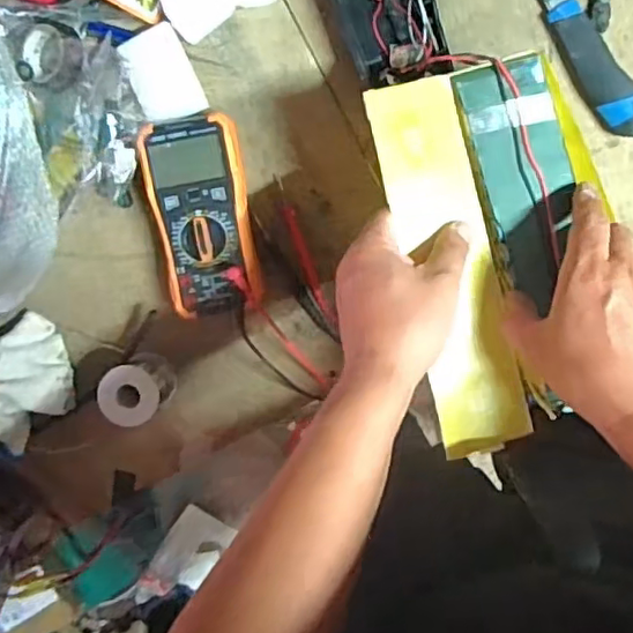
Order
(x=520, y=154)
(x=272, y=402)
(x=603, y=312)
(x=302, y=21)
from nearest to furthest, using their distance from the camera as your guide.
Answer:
(x=603, y=312) < (x=520, y=154) < (x=302, y=21) < (x=272, y=402)

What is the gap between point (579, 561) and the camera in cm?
37.2

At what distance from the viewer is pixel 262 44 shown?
0.604m

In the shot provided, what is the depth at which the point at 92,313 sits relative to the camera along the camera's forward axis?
0.663 meters

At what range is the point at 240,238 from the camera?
1.954ft

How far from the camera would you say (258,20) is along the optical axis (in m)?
0.599

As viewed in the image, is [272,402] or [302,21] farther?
[272,402]

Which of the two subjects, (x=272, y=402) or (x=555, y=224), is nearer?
(x=555, y=224)

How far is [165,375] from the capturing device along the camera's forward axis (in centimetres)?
65.5

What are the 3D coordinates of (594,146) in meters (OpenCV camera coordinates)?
(0.258, -0.159, 0.598)

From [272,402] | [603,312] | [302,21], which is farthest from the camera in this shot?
[272,402]

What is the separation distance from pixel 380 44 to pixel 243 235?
0.212 m

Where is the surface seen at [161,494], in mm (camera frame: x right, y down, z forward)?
(-305, 346, 1406)

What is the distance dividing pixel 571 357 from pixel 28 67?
51.9 cm

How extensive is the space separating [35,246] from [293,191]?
22.9cm

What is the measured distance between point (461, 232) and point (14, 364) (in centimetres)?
41.7

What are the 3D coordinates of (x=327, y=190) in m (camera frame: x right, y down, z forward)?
(0.011, -0.123, 0.636)

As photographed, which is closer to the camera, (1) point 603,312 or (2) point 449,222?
(1) point 603,312

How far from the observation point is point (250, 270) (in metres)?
0.606

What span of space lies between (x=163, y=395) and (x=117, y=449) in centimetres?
9.0

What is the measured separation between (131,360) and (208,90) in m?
0.262

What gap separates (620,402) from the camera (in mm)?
401

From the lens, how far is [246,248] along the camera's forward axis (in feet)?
1.974
